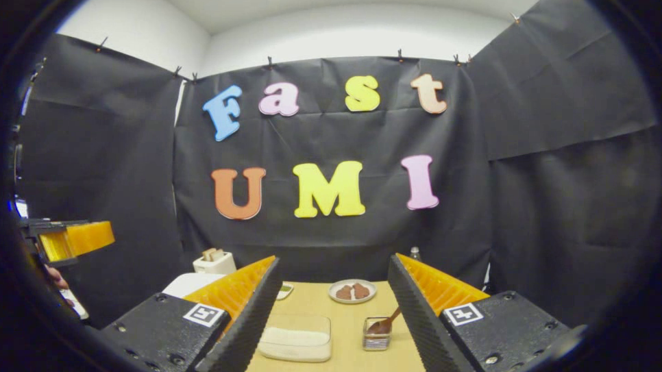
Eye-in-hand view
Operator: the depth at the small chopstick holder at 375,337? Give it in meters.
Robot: Depth: 0.459 m.
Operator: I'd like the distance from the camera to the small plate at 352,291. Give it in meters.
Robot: It's 0.849 m away.
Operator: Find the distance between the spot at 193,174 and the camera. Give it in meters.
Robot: Approximately 1.017 m.
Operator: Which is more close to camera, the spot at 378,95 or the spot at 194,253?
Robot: The spot at 194,253 is nearer.
